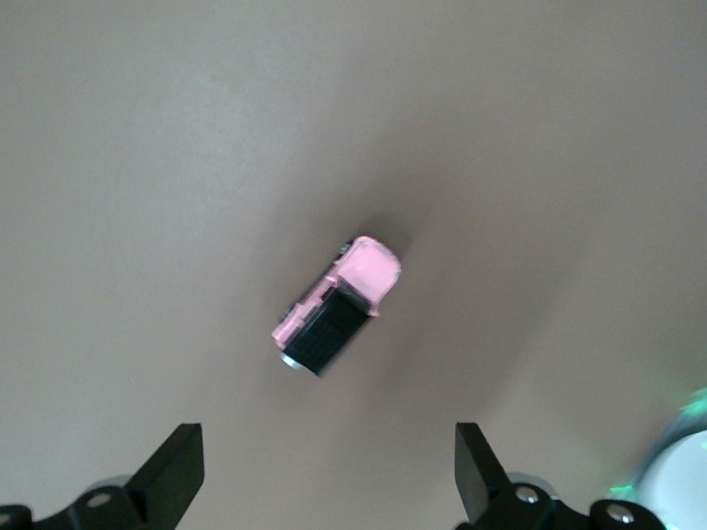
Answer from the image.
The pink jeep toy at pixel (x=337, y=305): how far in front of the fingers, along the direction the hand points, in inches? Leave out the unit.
7.5

